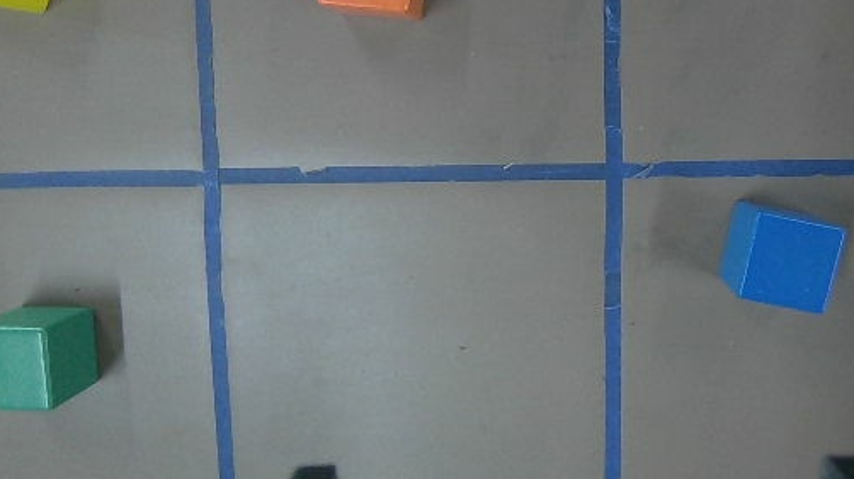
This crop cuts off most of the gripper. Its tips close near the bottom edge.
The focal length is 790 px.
I need to center on the blue block at (781, 253). Shift left or right? -> right
How far ahead, along the approach direction, is the blue block at (781, 253) from the gripper fingers? In mm, please. -> 268 millimeters
how far the green block at (33, 354) from gripper fingers
In mm, please. -> 408 millimeters
